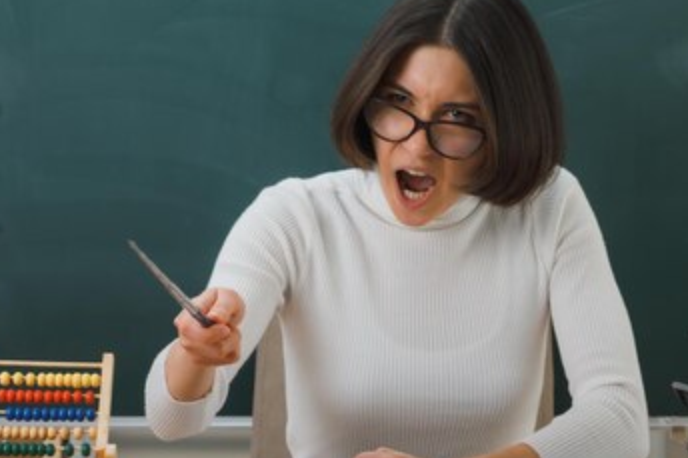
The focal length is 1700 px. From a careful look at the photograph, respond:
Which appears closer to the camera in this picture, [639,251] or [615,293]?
[615,293]

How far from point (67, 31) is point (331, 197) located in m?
0.81

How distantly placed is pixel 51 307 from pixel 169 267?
0.22 metres

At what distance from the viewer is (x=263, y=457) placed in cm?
255

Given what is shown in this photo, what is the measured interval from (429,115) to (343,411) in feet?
1.34

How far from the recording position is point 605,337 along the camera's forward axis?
2141mm

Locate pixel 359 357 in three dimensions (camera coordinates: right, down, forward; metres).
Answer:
(0.02, 0.17, 2.21)

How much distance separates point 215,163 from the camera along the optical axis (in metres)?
2.95

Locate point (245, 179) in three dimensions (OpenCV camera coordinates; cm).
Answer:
(-17, -9, 295)

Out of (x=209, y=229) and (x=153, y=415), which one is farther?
(x=209, y=229)

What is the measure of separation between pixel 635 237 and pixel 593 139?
0.62ft

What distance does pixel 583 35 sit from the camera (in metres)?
2.99

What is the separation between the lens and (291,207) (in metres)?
2.27

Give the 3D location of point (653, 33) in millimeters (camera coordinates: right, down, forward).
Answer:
(546, -346, 3001)

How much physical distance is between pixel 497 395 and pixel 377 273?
8.9 inches

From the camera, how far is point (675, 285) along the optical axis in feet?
9.86

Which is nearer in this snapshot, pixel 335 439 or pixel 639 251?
pixel 335 439

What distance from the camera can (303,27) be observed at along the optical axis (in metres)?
2.95

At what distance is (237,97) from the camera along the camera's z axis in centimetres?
295

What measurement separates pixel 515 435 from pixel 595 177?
84cm

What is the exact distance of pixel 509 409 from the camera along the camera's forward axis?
88.2 inches
